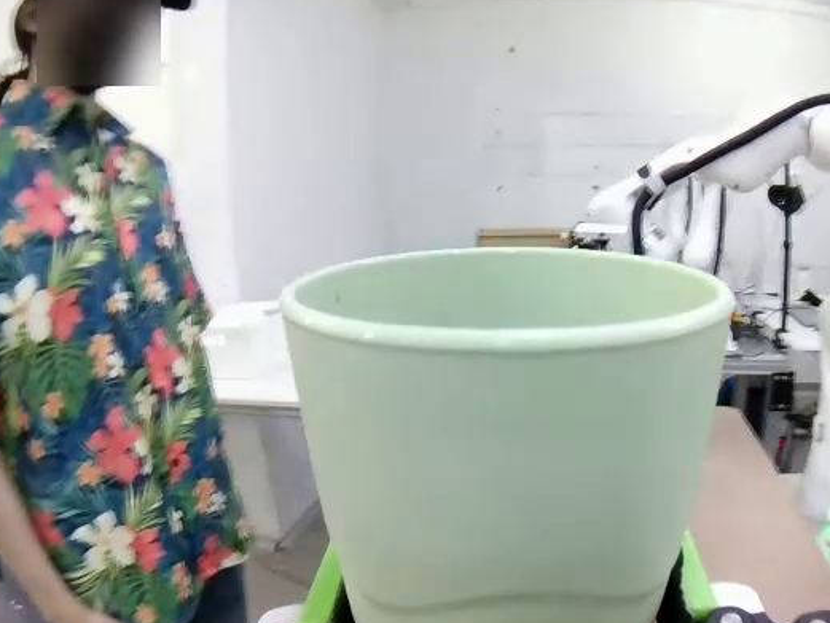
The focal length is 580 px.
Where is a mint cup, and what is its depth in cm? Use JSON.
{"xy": [508, 402], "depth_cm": 6.7}
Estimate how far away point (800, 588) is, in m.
0.54
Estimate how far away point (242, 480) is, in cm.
219.9
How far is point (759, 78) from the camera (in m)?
3.02
